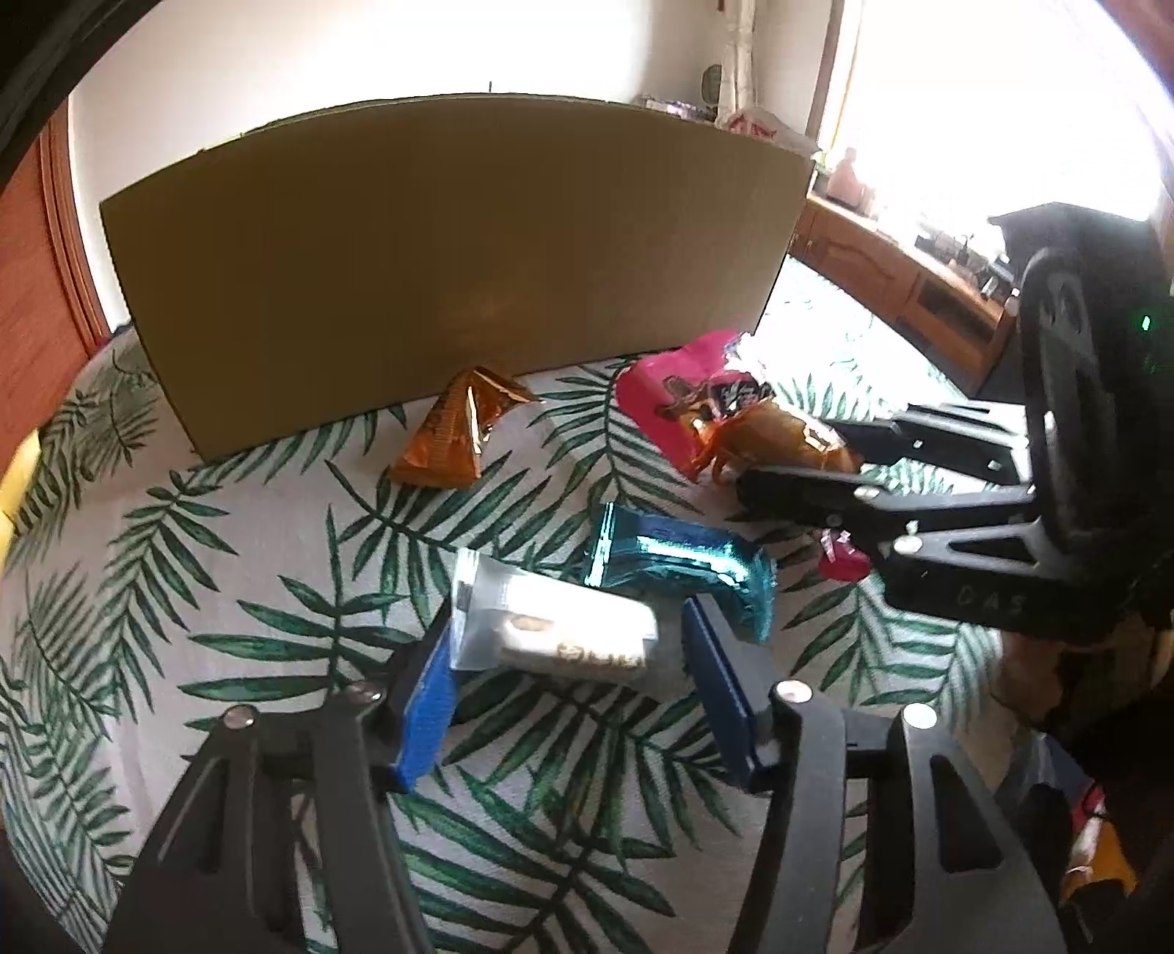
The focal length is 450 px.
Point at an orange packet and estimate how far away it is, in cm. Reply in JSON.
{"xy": [459, 434], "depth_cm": 14.8}
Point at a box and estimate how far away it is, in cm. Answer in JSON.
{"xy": [456, 257], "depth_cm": 13.9}
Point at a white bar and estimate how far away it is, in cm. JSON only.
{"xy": [558, 628], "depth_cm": 10.4}
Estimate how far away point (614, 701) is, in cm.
11.4
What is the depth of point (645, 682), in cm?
11.9
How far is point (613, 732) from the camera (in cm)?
10.8
